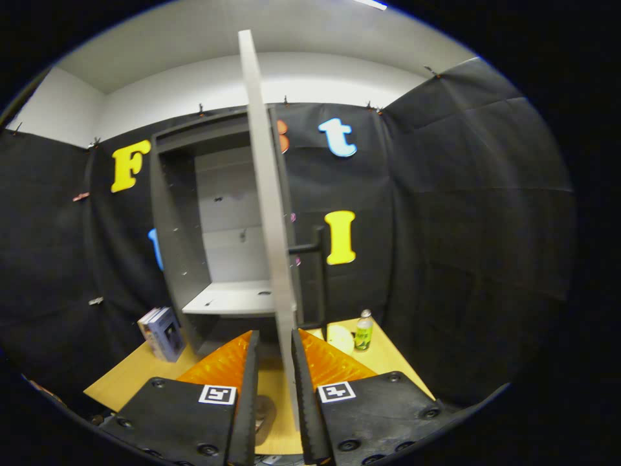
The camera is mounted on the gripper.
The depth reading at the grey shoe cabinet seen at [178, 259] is 537 mm.
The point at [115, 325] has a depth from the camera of 686 mm.
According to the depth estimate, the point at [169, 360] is 548 mm from the camera.
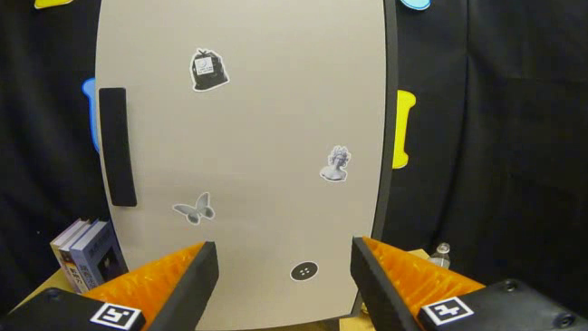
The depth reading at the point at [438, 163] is 966 mm.
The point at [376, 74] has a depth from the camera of 314 mm.
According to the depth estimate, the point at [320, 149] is 322 mm from the camera.
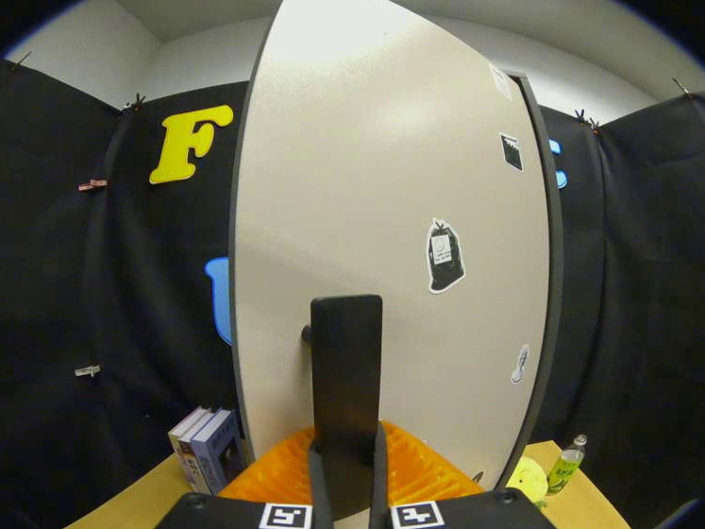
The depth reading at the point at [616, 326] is 699 mm.
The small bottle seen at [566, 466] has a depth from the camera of 357 mm.
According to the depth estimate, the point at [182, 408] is 725 mm from the camera.
